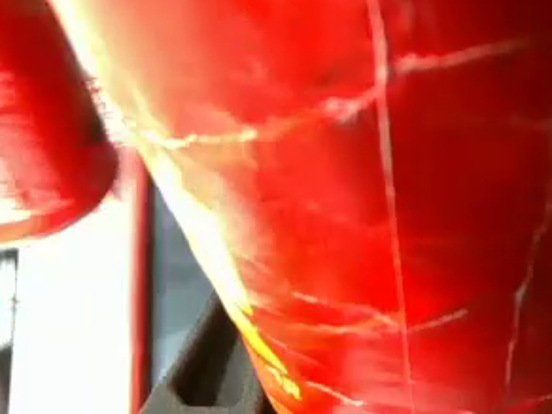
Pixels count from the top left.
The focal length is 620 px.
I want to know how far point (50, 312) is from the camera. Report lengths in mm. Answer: Roughly 468 millimeters.
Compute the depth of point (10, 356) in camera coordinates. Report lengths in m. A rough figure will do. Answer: Depth: 0.45 meters.
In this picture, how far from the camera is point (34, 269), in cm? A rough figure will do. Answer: Looks like 49 centimeters.
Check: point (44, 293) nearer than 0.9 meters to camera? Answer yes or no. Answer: yes
